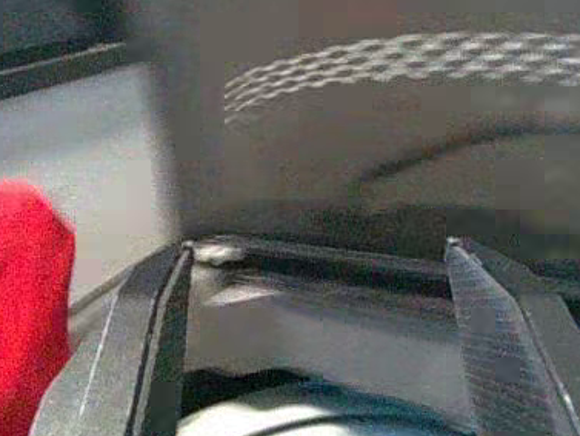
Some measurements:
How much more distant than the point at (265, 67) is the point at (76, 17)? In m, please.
0.212 m
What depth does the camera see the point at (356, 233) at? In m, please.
0.470 m
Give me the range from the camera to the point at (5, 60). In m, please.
0.592 m
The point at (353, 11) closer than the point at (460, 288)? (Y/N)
N
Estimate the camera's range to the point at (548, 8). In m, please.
0.318 m
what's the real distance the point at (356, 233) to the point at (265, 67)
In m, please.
0.140 m
